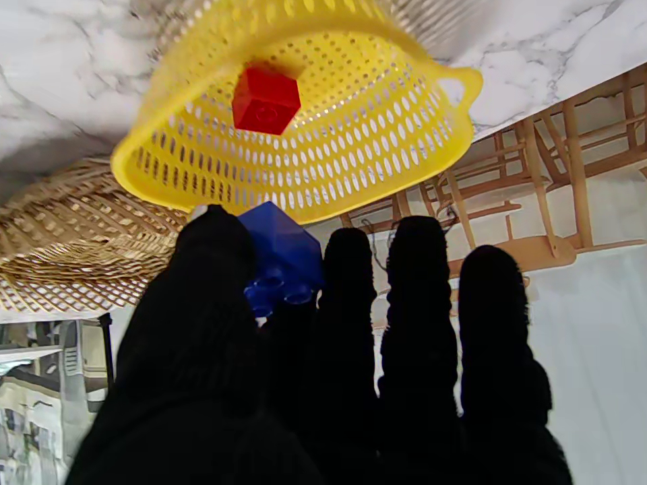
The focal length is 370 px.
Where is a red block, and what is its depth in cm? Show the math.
Location: (265, 105)
Edge pixels: (234, 95), (298, 111)
Size in the image = √((298 - 234)² + (111 - 95)²) = 66 px
Real size ≈ 3.8 cm
Depth = focal length × real size / size in the image = 370 × 3.8 / 66 = 21.3 cm
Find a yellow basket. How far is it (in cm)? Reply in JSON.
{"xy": [379, 132], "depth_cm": 25.2}
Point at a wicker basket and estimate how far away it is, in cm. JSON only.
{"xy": [70, 234], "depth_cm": 23.9}
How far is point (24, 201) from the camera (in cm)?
24.9
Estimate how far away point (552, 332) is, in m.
0.584
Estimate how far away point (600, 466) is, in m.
0.521
